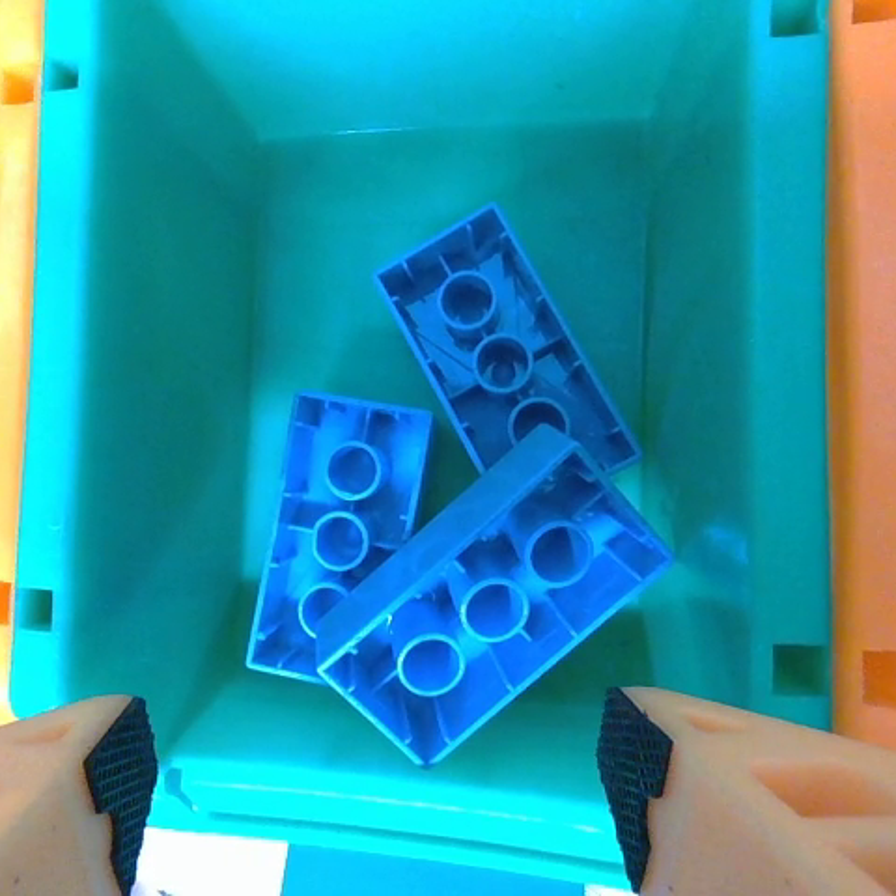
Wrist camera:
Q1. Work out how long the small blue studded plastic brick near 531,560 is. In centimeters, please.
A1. 6.4 cm

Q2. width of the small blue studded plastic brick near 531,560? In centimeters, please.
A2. 3.6 cm

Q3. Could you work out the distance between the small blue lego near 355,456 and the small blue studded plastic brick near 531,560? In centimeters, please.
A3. 4.8 cm

